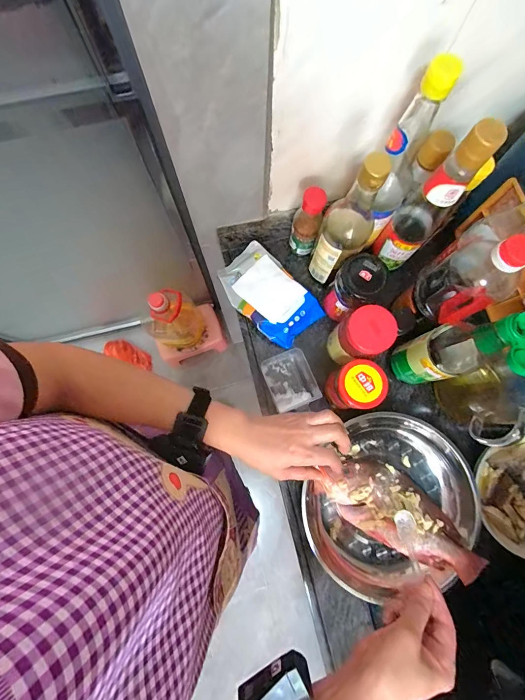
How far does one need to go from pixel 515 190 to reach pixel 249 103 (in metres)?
0.380

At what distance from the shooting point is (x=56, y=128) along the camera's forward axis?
49.0 cm

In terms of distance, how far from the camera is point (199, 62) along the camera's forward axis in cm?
28.5

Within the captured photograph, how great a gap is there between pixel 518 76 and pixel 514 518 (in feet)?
1.914

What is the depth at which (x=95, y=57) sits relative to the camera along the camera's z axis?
420 mm

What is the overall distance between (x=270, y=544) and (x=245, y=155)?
131.5cm

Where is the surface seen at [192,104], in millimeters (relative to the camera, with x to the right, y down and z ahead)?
(-69, -242, 320)

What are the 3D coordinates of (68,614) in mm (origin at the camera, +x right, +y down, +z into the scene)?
(-85, 116, 142)

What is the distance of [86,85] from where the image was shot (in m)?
0.440

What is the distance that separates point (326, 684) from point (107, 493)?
30.1 cm

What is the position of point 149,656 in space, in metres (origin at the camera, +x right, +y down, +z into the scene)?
(-0.075, 0.204, 0.216)

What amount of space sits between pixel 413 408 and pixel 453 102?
43.9cm

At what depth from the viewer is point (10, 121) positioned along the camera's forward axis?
1.496 feet

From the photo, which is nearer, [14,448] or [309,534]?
[14,448]

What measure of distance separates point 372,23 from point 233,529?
1.972 ft

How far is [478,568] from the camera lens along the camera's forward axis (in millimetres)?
437

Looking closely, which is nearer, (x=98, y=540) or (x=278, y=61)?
(x=98, y=540)

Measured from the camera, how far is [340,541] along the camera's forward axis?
1.619ft

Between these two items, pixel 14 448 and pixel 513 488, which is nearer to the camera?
pixel 14 448

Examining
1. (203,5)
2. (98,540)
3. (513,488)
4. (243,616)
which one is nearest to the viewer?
(98,540)

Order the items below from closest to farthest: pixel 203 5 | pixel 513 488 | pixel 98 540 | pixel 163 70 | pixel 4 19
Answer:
pixel 98 540 < pixel 203 5 < pixel 163 70 < pixel 4 19 < pixel 513 488

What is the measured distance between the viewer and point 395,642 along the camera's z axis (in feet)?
1.017

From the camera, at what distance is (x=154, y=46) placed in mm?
266
